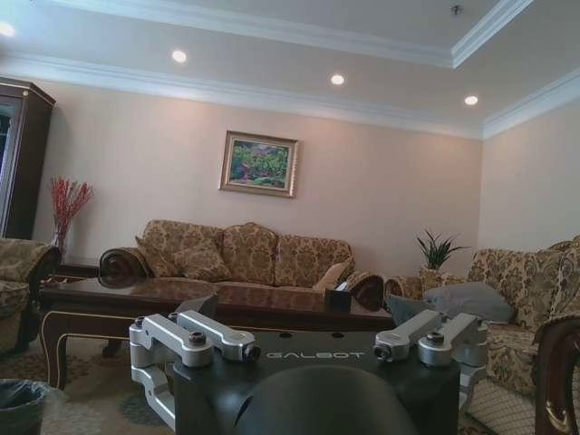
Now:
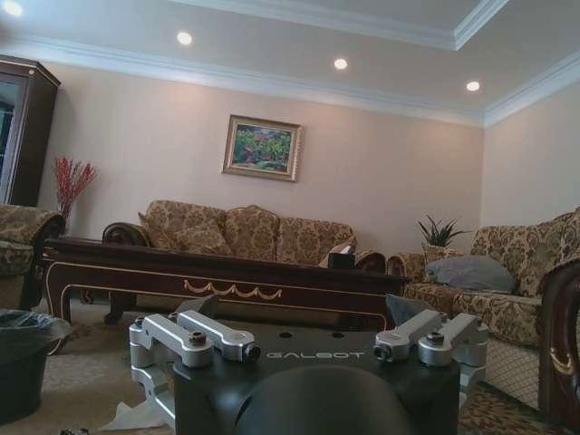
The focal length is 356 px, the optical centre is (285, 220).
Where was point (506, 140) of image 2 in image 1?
[504, 154]
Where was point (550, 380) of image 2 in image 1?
[546, 432]
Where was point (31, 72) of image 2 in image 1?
[25, 93]
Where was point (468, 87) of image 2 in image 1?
[467, 101]
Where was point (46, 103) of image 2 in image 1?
[41, 123]
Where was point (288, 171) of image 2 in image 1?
[286, 187]
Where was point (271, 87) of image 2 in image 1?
[268, 102]
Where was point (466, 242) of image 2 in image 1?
[464, 258]
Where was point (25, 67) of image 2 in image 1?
[19, 88]
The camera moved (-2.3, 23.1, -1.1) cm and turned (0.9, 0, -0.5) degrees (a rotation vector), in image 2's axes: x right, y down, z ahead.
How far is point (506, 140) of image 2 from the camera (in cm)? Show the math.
In image 1: (504, 154)
Lens distortion: small
Without the rotation = (504, 154) rotated by (-0.9, 0, 0.5) degrees = (504, 162)
Parallax in y = 162 − 140 = 22 px
Pixels from centre = 162 − 220 = -58 px
Depth = (focal length × move down − pixels from centre × move ahead) / parallax = (356 × 23.1 − (-58) × (-1.1)) / 22 = (8223.6 − 63.8) / 22 = 8159.8 / 22 = 370.9 cm
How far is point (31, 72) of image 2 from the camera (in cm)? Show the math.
In image 1: (25, 93)
Lens distortion: small
Without the rotation = (25, 93) rotated by (-0.9, 0, 0.5) degrees = (28, 97)
Parallax in y = 97 − 72 = 25 px
Pixels from centre = 97 − 220 = -123 px
Depth = (focal length × move down − pixels from centre × move ahead) / parallax = (356 × 23.1 − (-123) × (-1.1)) / 25 = (8223.6 − 135.3) / 25 = 8088.3 / 25 = 323.5 cm
